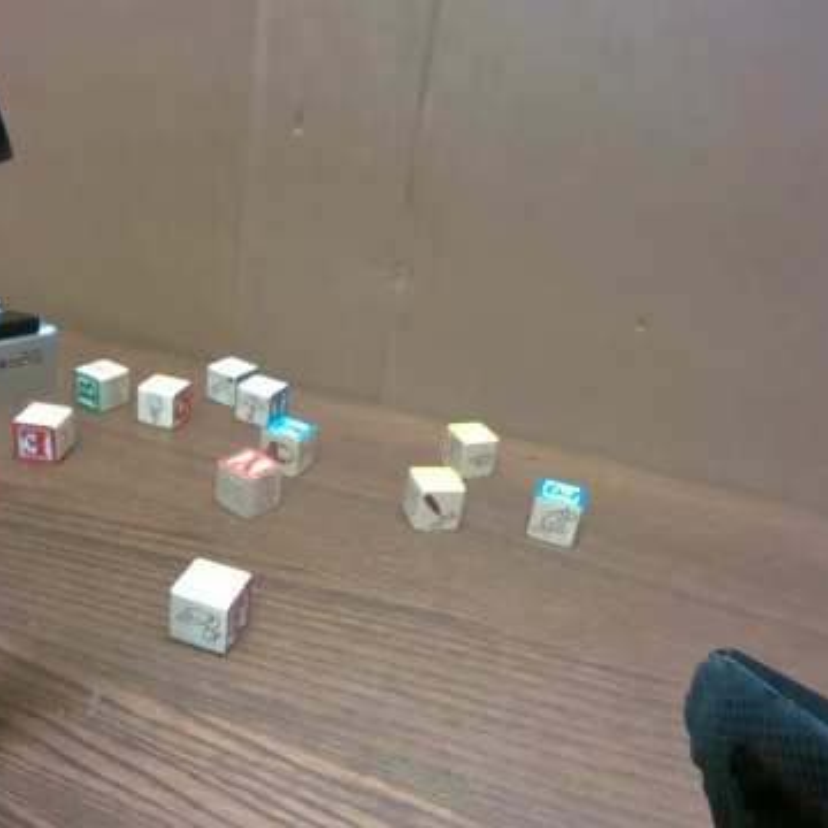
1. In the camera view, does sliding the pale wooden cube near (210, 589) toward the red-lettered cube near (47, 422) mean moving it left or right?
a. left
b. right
a.
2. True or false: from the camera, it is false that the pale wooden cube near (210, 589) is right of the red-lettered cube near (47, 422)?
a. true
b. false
b.
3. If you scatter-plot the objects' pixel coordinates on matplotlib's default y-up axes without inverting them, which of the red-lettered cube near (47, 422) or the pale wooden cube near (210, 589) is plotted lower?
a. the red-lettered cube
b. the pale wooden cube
a.
